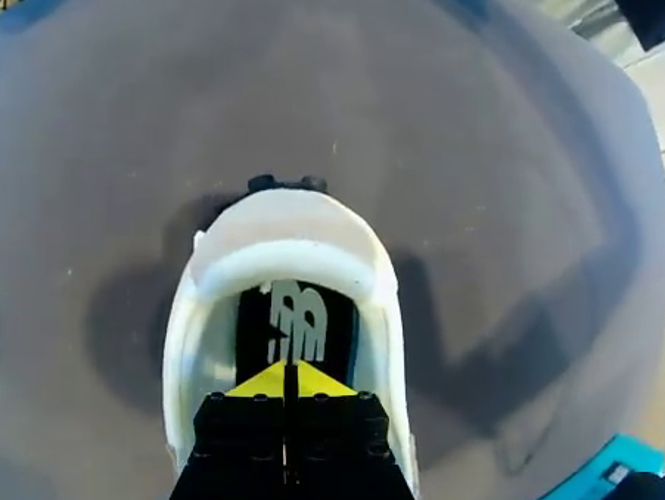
Operator: Determine whether point <322, 406> or point <183, 267> is closer to the camera.
A) point <183, 267>
B) point <322, 406>
Robot: B
Operator: what's the real distance point <183, 267> to point <70, 155>
A) 11.9cm
B) 7.7cm
C) 3.2cm
D) 4.9cm
Robot: A
Operator: I'd like to know how much farther point <466, 105> is than point <101, 397> from where the camera is.
A) 6.3cm
B) 12.0cm
C) 23.1cm
Robot: A
Operator: How far off is point <443, 83> from whoever took this picture?
A) 20.9cm
B) 37.0cm
Robot: A
Operator: Point <289, 328> — depth?
A) 6.3cm
B) 1.4cm
C) 13.4cm
D) 3.0cm
Robot: C
Operator: please estimate depth for point <70, 155>
A) 30.3cm
B) 14.9cm
C) 7.3cm
Robot: B
